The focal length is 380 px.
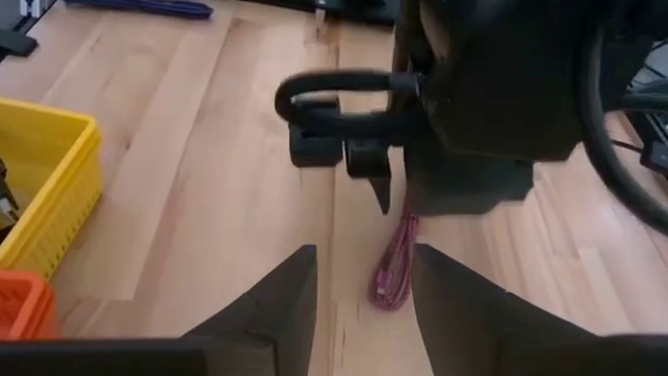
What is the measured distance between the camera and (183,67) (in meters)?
0.410

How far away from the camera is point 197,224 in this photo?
0.301 metres

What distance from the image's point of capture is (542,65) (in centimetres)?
11.3

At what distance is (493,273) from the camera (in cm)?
31.9

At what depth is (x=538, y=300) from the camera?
0.311m

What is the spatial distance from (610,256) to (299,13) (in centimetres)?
46.0

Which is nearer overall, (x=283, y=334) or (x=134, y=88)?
(x=283, y=334)

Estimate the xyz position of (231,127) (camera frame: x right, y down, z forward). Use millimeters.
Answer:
(-100, -58, 369)

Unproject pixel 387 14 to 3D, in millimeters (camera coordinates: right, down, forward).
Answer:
(72, -231, 509)

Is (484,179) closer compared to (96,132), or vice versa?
(484,179)

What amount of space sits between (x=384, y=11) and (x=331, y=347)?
1.427ft

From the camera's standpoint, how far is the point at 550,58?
111 mm

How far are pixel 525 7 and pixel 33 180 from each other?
0.339 meters

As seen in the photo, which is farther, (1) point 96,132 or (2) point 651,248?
(2) point 651,248

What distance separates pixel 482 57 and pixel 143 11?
475 millimetres

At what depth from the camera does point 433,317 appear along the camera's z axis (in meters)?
0.089

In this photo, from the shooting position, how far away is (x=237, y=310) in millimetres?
65

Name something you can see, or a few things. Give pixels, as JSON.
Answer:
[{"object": "cable", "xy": [394, 269]}]
